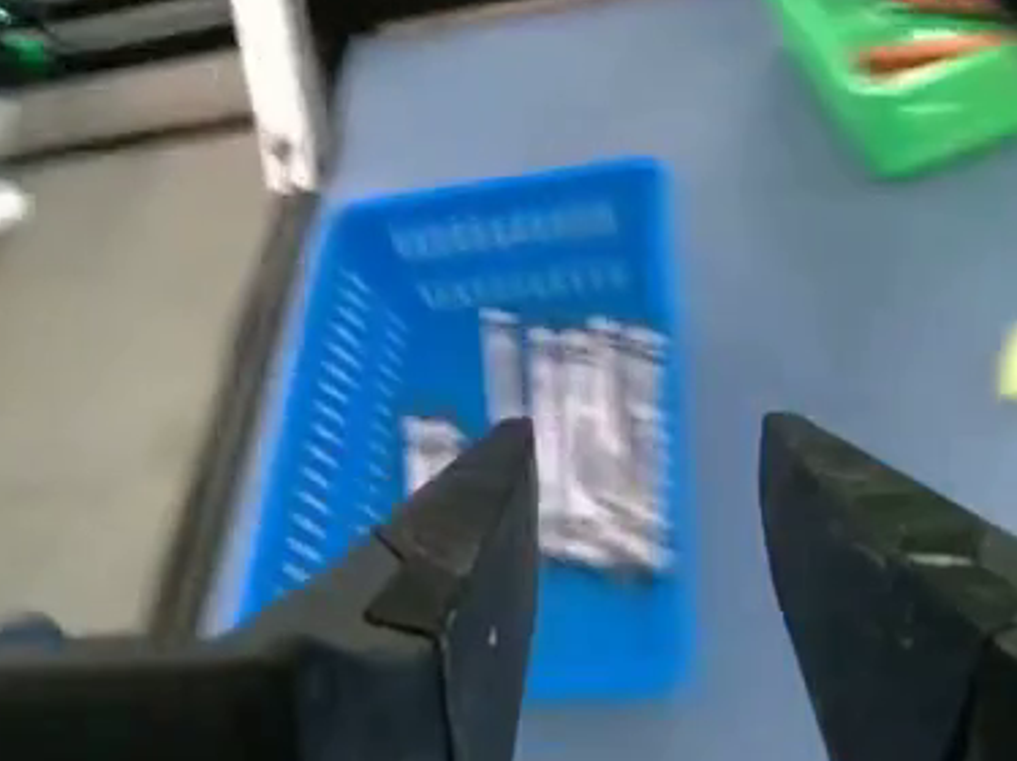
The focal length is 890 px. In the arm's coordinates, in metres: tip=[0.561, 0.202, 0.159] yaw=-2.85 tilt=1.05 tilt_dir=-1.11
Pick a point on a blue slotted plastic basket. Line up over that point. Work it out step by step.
Blue slotted plastic basket: at (539, 248)
Going straight down, the gripper lands at: (775, 737)
Offset right in the picture ≈ -0.053 m
Offset up in the picture ≈ 0.146 m
Picture right, in the arm's axes = (cos(yaw), sin(yaw)) = (cos(-2.85), sin(-2.85)) = (-0.958, -0.287)
Picture up, in the arm's axes = (-sin(yaw), cos(yaw)) = (0.287, -0.958)
Move = offset right · picture right + offset up · picture up = -0.053 · (-0.958, -0.287) + 0.146 · (0.287, -0.958) = (0.093, -0.125) m
New position = tip + move = (0.561, 0.202) + (0.093, -0.125) = (0.654, 0.077) m
Length of the move = √(0.093² + (-0.125)²) = 0.156 m
Lined up before moving (within 0.02 m)? 0.156 ≥ 0.02, so no
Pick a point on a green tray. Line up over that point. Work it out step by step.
Green tray: at (920, 118)
Going straight down, the gripper lands at: (775, 737)
Offset right in the picture ≈ 0.074 m
Offset up in the picture ≈ 0.171 m
Picture right, in the arm's axes = (cos(yaw), sin(yaw)) = (cos(-2.85), sin(-2.85)) = (-0.958, -0.287)
Picture up, in the arm's axes = (-sin(yaw), cos(yaw)) = (0.287, -0.958)
Move = offset right · picture right + offset up · picture up = 0.074 · (-0.958, -0.287) + 0.171 · (0.287, -0.958) = (-0.022, -0.185) m
New position = tip + move = (0.561, 0.202) + (-0.022, -0.185) = (0.539, 0.017) m
Length of the move = √((-0.022)² + (-0.185)²) = 0.186 m
Lined up before moving (within 0.02 m)? 0.186 ≥ 0.02, so no
